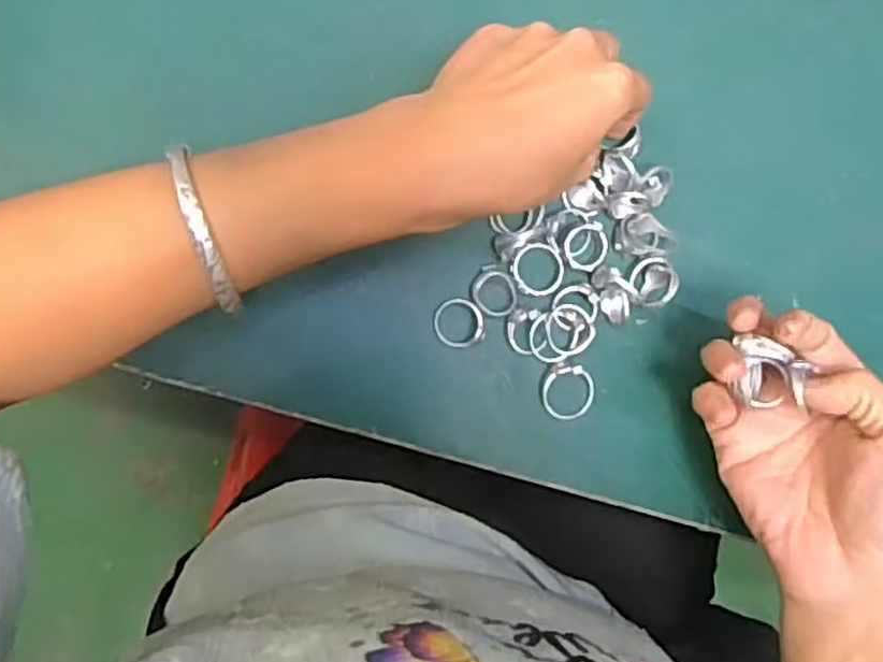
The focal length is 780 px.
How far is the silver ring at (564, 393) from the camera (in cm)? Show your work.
Edges: (567, 364), (567, 422)
Physical span ≈ 2.7 cm
Span in pixels = 422 − 364 = 58 px
Distance = focal length × physical span / span in pixels = 780 × 2.7 / 58 = 36.3 cm
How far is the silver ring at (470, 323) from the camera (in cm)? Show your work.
Edges: (432, 323), (485, 323)
Physical span ≈ 2.4 cm
Span in pixels = 485 − 432 = 53 px
Distance = focal length × physical span / span in pixels = 780 × 2.4 / 53 = 35.3 cm
